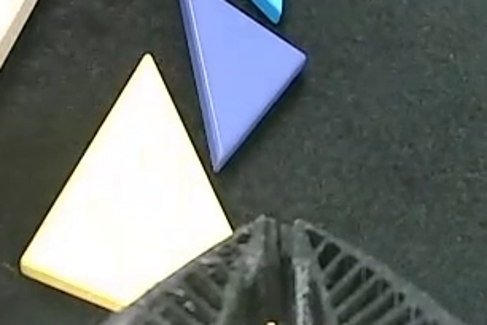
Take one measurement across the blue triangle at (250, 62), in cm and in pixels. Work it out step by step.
True size ~ 3.4 cm
Endpoints: (195, 74), (301, 52)
Size in pixels = sqrt((301 - 195)**2 + (74 - 52)**2) = 108 px
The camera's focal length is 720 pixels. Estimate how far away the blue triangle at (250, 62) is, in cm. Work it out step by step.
Depth = focal length * true size / size in pixels = 720 * 3.4 / 108 = 22.7 cm
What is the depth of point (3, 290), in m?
0.17
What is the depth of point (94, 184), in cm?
18.4
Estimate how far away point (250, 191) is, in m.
0.20
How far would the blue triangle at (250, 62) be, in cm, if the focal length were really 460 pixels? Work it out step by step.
Depth = focal length * true size / size in pixels = 460 * 3.4 / 108 = 14.5 cm
